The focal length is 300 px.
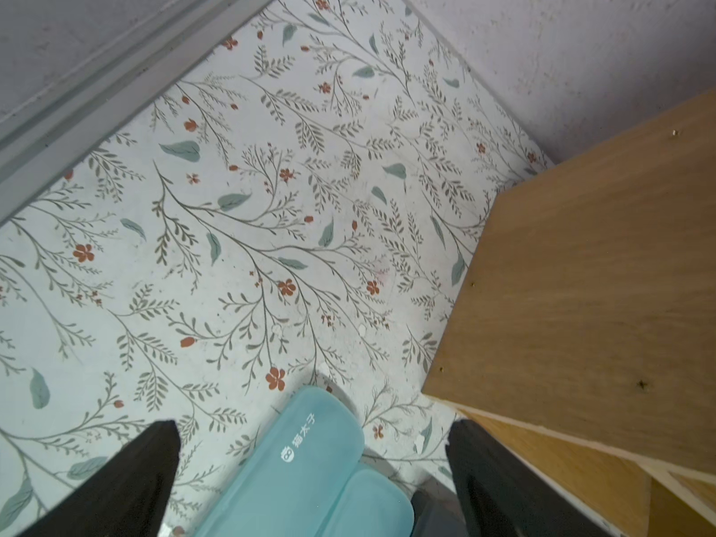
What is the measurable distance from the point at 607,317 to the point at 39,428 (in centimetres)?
38.9

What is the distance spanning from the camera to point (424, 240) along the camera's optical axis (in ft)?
1.17

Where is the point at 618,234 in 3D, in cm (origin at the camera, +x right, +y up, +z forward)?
(18.9, 2.3, 24.6)

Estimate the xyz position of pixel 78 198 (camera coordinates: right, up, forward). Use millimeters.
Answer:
(-225, 53, 215)

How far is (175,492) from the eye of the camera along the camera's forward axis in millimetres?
211

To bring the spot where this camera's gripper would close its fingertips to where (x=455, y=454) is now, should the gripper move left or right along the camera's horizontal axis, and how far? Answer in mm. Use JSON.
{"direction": "right", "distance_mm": 42}

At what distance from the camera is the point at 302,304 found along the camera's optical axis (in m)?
0.28

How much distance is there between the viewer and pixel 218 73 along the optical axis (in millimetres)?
285

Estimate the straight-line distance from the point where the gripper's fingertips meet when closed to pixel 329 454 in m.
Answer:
0.19

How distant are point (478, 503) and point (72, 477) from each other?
26.0cm

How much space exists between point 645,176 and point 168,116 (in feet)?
1.30

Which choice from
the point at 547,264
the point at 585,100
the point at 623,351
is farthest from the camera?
the point at 585,100

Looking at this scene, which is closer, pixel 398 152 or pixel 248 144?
pixel 248 144

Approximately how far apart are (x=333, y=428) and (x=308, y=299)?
106mm

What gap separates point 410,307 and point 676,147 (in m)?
0.23

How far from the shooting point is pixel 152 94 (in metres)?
0.26

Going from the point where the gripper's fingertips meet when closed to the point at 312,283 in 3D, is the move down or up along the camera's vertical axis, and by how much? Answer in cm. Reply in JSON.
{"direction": "up", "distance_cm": 3.6}

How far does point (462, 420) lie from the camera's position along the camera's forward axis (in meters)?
0.10

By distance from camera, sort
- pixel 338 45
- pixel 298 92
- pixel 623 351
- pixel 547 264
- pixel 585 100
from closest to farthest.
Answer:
pixel 623 351
pixel 547 264
pixel 298 92
pixel 338 45
pixel 585 100

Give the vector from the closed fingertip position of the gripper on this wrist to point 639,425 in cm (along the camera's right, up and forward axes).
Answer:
(15.5, -2.6, 7.9)

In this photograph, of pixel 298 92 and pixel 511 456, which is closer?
pixel 511 456

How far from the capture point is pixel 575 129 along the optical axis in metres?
0.48

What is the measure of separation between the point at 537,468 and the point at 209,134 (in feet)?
1.50

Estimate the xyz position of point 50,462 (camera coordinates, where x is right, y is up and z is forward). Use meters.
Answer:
(-0.210, -0.125, 0.181)

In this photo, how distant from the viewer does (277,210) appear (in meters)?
0.28

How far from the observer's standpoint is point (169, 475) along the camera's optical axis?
0.268ft
